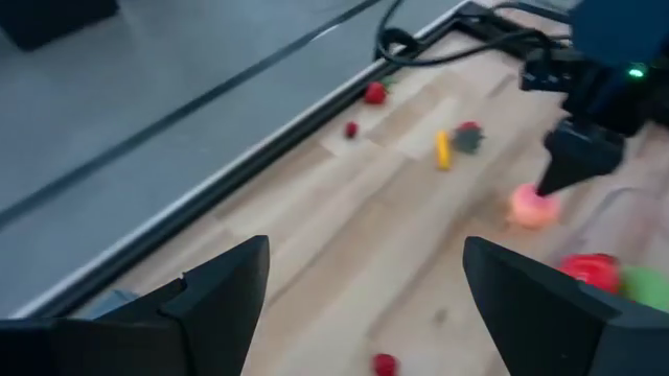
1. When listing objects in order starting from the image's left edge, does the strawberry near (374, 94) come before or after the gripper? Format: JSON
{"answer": "after"}
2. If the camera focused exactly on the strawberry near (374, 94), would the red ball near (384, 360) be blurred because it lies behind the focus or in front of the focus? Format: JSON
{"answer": "in front of the focus"}
